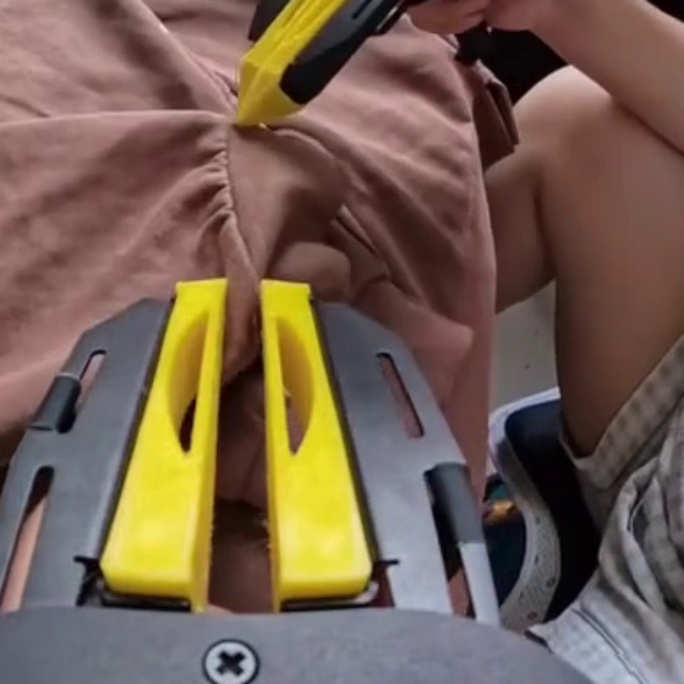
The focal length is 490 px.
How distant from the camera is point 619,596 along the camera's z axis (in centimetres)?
39.0

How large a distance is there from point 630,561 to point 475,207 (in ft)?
1.101

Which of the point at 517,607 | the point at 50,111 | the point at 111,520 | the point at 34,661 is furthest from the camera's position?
the point at 517,607

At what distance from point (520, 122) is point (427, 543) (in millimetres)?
485

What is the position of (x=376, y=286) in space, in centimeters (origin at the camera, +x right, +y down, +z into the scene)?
(1.9, -2.9, 26.5)

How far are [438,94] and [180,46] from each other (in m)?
0.215

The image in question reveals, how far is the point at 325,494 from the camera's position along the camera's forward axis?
78mm

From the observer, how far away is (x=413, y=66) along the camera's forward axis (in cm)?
36.9

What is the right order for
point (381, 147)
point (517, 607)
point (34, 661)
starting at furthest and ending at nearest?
point (517, 607) > point (381, 147) > point (34, 661)

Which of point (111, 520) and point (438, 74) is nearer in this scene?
point (111, 520)

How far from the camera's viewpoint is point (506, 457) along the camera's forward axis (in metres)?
0.719

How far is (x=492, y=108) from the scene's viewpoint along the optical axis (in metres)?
0.418

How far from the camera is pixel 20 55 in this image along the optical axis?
23.8 cm

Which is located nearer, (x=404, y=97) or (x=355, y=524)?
(x=355, y=524)

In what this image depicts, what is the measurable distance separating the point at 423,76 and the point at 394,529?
391 mm

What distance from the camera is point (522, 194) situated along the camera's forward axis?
1.495 feet

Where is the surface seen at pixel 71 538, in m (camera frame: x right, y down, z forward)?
(-0.038, 0.030, 0.062)

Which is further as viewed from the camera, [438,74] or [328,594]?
[438,74]

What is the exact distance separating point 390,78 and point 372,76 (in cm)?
1.6

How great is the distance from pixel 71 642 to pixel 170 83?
12.15 inches

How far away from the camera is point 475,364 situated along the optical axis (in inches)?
12.12

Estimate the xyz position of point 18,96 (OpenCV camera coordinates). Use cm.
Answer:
(-19.3, -14.7, 23.0)

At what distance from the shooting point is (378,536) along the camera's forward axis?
0.239 ft
